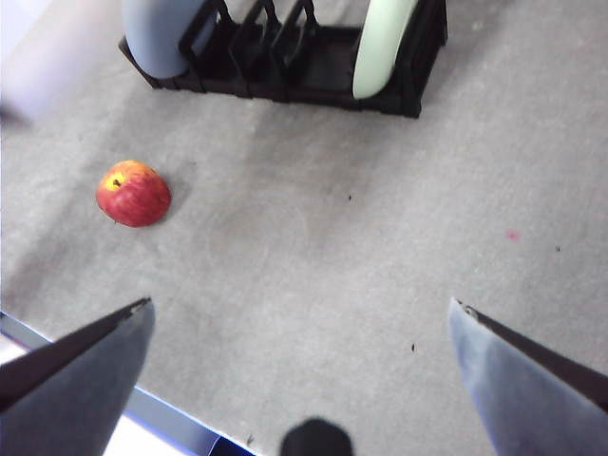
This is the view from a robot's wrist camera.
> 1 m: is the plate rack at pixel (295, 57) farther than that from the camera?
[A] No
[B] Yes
[A]
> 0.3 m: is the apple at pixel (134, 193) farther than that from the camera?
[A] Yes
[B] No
[A]
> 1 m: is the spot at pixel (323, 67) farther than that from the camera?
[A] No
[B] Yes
[A]
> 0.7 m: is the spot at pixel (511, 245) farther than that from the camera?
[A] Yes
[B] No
[B]
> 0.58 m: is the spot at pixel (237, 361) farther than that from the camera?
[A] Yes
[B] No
[B]
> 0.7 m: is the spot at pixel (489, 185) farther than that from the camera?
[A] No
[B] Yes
[A]
